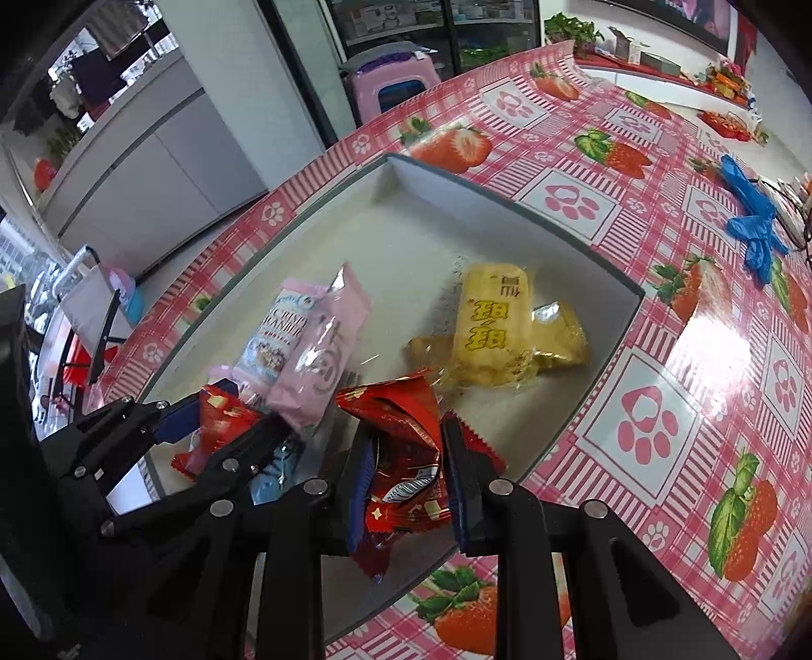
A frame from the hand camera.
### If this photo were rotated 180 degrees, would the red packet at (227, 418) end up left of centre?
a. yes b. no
b. no

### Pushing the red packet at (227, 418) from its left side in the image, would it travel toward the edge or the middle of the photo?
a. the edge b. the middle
b. the middle

